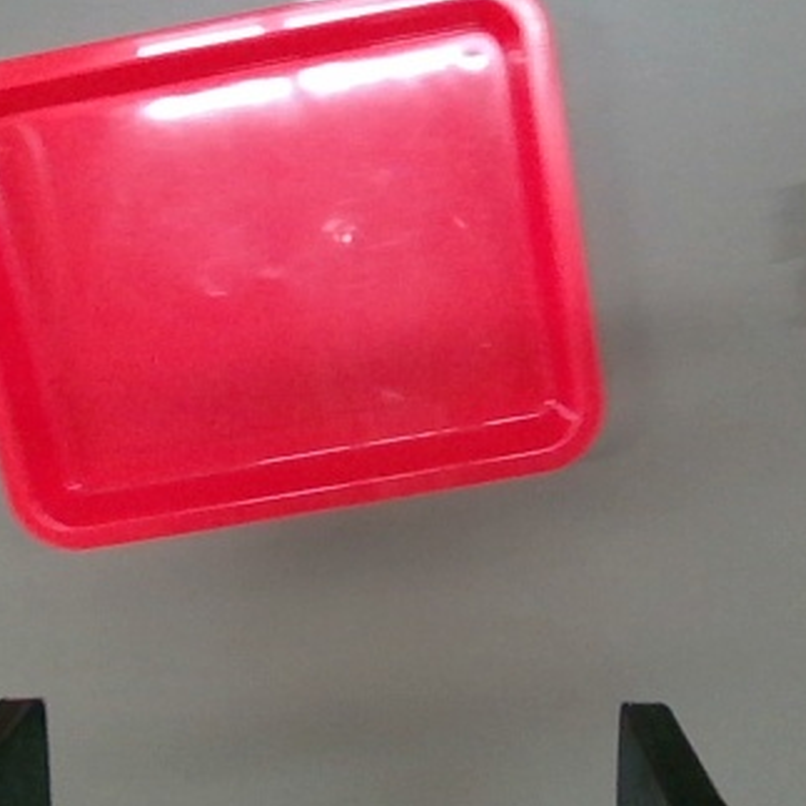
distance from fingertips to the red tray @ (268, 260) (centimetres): 39.3
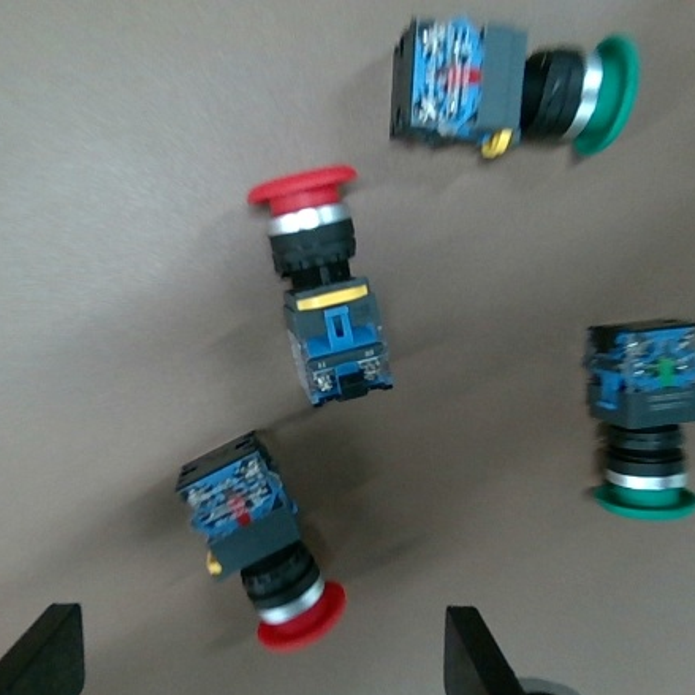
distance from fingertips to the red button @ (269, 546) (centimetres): 6.0
